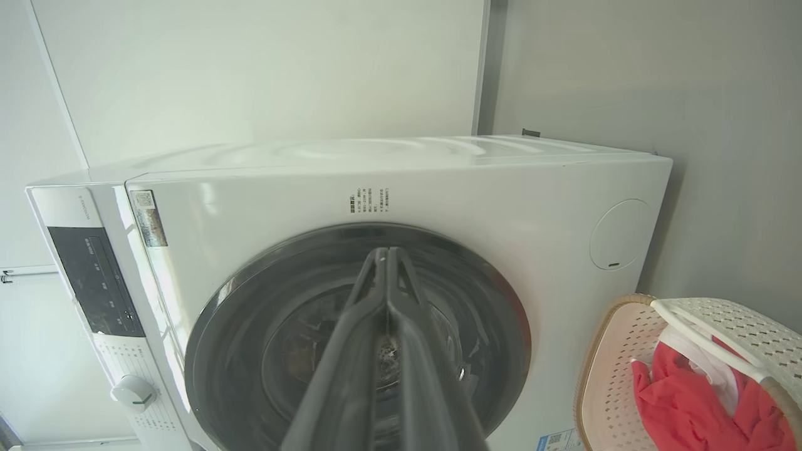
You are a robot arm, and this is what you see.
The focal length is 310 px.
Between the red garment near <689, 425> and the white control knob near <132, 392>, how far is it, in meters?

0.751 m

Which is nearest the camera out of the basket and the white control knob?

the basket

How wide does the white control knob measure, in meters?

0.054 m

